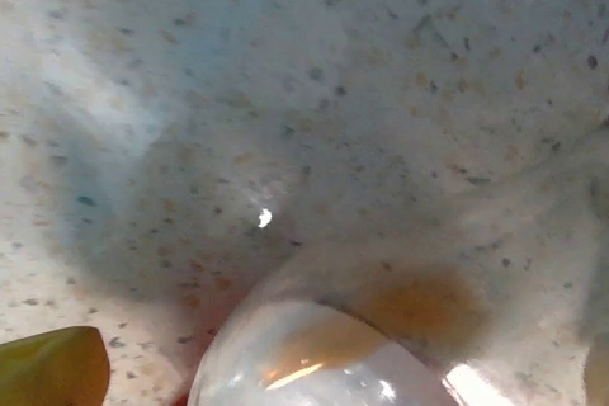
> Between the bottle at x=548, y=331 and the image centre, which has the larger pixel x-coordinate, the centre or the object?
[a] the object [b] the centre
a
> Suppose the image were accidentally flipped top-to-bottom. On which side of centre would the bottle at x=548, y=331 then be, right or left?
[a] left [b] right
b
